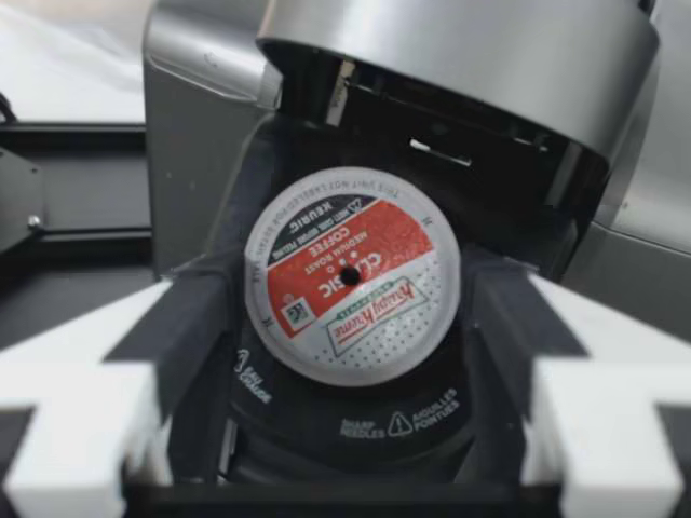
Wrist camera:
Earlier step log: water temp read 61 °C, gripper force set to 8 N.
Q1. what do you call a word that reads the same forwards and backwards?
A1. a palindrome

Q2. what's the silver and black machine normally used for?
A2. It's used to brew coffee from single-serve pods.

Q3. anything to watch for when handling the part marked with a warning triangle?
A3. avoid the sharp needles

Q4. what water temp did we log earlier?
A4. The logged water temp was 61 °C.

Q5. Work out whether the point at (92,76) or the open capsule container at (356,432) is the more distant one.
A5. The point at (92,76).

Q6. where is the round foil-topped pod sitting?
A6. in a coffee maker's pod holder

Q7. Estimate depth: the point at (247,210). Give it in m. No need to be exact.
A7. 0.18m.

